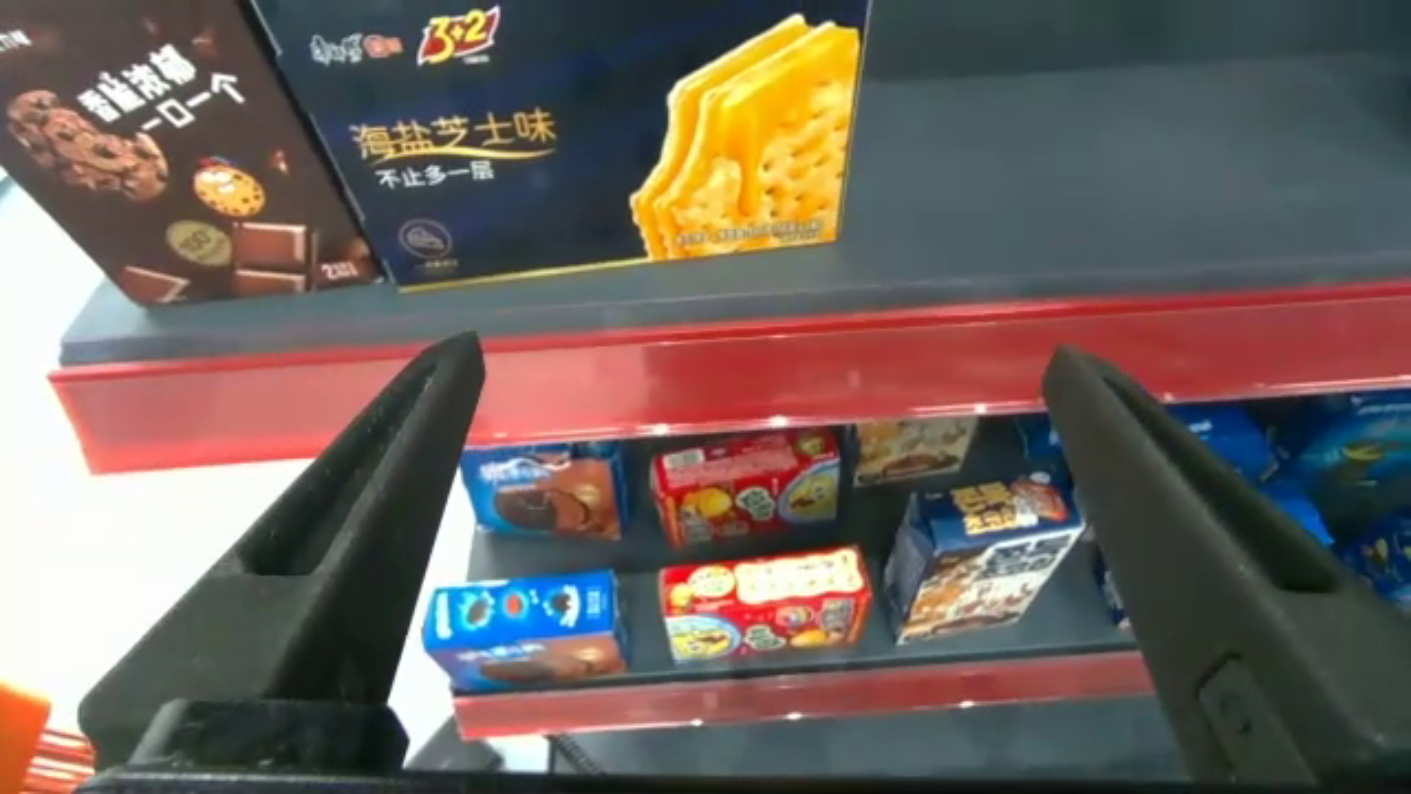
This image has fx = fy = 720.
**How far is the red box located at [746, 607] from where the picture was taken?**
approx. 516 mm

